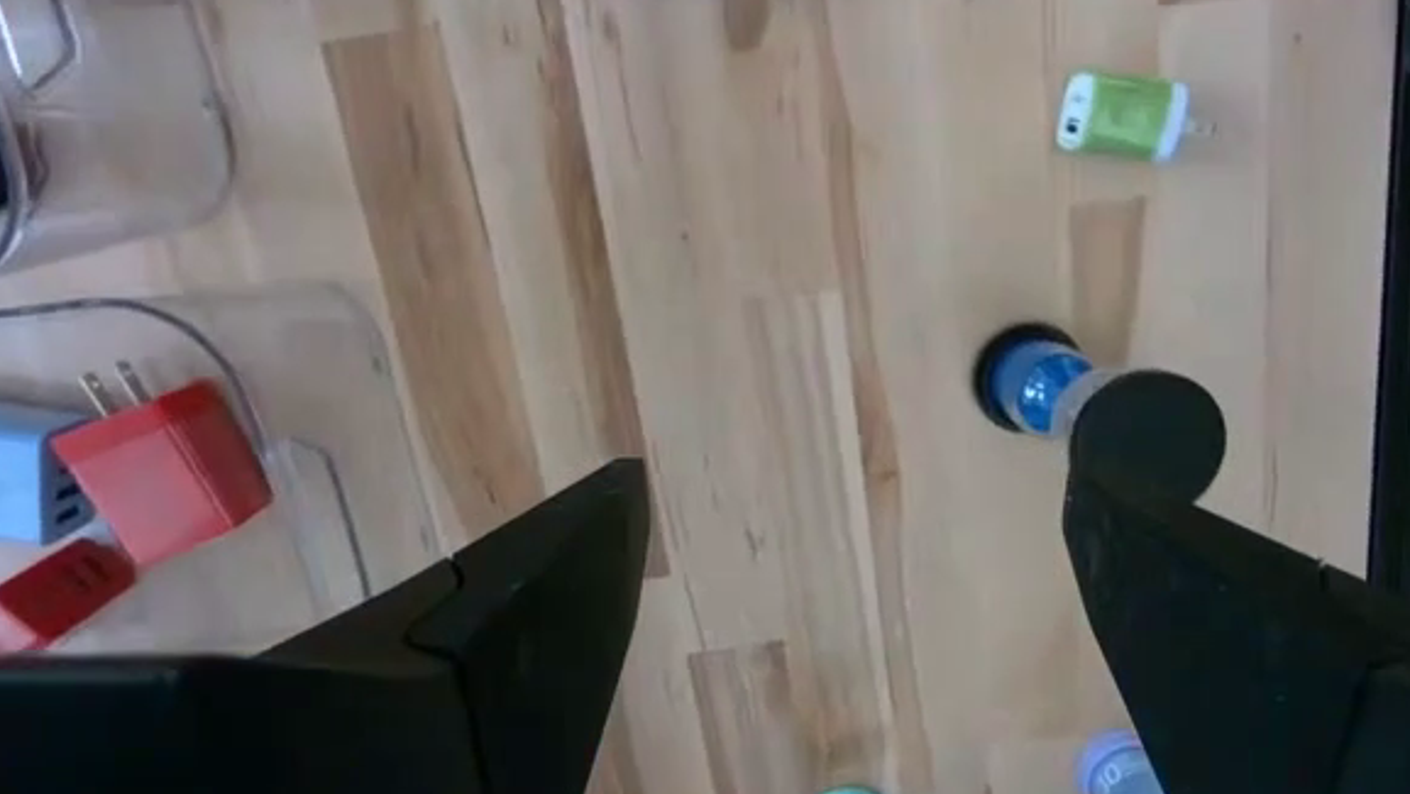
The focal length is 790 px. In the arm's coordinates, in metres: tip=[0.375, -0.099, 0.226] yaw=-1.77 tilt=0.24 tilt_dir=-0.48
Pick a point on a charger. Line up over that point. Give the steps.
Charger: pixel (42, 504)
Going straight down, the gripper lands at: (776, 359)
Offset right in the picture ≈ -0.269 m
Offset up in the picture ≈ -0.047 m
Picture right, in the arm's axes = (cos(yaw), sin(yaw)) = (cos(-1.77), sin(-1.77)) = (-0.198, -0.980)
Picture up, in the arm's axes = (-sin(yaw), cos(yaw)) = (0.980, -0.198)
Move = offset right × picture right + offset up × picture up = -0.269 × (-0.198, -0.980) + (-0.047) × (0.980, -0.198) = (0.007, 0.273) m
Goal = tip + move = (0.375, -0.099) + (0.007, 0.273) = (0.382, 0.174) m
Length of the move = √(0.007² + 0.273²) = 0.273 m
Lined up before the move (within 0.02 m)? 0.273 ≥ 0.02, so no
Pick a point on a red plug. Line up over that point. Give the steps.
Red plug: pixel (162, 462)
Going straight down, the gripper lands at: (776, 359)
Offset right in the picture ≈ -0.226 m
Offset up in the picture ≈ -0.032 m
Picture right, in the arm's axes = (cos(yaw), sin(yaw)) = (cos(-1.77), sin(-1.77)) = (-0.198, -0.980)
Picture up, in the arm's axes = (-sin(yaw), cos(yaw)) = (0.980, -0.198)
Move = offset right × picture right + offset up × picture up = -0.226 × (-0.198, -0.980) + (-0.032) × (0.980, -0.198) = (0.013, 0.228) m
Goal = tip + move = (0.375, -0.099) + (0.013, 0.228) = (0.388, 0.129) m
Length of the move = √(0.013² + 0.228²) = 0.228 m
Lined up before the move (within 0.02 m)? 0.228 ≥ 0.02, so no
